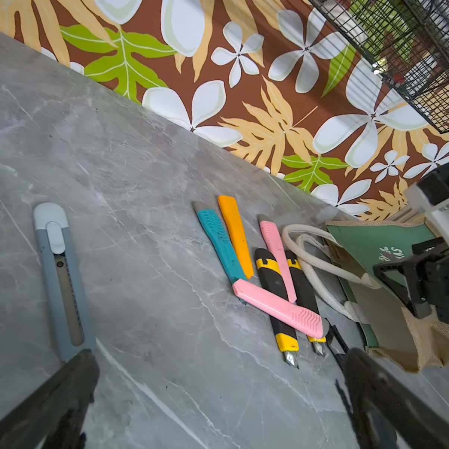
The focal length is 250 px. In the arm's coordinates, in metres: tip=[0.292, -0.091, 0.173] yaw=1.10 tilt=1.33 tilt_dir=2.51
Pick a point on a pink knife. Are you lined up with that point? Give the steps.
Pink knife: pixel (269, 229)
Going straight down, the gripper lands at: (104, 435)
Offset right in the image ~ 0.192 m
Offset up in the image ~ 0.284 m
Image right, in the arm's axes = (cos(yaw), sin(yaw)) = (cos(1.10), sin(1.10)) = (0.454, 0.891)
Image up, in the arm's axes = (-sin(yaw), cos(yaw)) = (-0.891, 0.454)
Move = offset right * image right + offset up * image up = 0.192 * (0.454, 0.891) + 0.284 * (-0.891, 0.454) = (-0.166, 0.300) m
Goal = tip + move = (0.292, -0.091) + (-0.166, 0.300) = (0.126, 0.209) m
Distance to move = sqrt((-0.166)**2 + 0.300**2) = 0.343 m
Lined up (within 0.02 m)? 0.343 >= 0.02, so no
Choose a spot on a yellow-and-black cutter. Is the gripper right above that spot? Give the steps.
Yellow-and-black cutter: pixel (267, 265)
Going straight down, the gripper lands at: (104, 435)
Offset right in the image ~ 0.172 m
Offset up in the image ~ 0.202 m
Image right, in the arm's axes = (cos(yaw), sin(yaw)) = (cos(1.10), sin(1.10)) = (0.454, 0.891)
Image up, in the arm's axes = (-sin(yaw), cos(yaw)) = (-0.891, 0.454)
Move = offset right * image right + offset up * image up = 0.172 * (0.454, 0.891) + 0.202 * (-0.891, 0.454) = (-0.102, 0.245) m
Goal = tip + move = (0.292, -0.091) + (-0.102, 0.245) = (0.190, 0.154) m
Distance to move = sqrt((-0.102)**2 + 0.245**2) = 0.265 m
Lined up (within 0.02 m)? 0.265 >= 0.02, so no
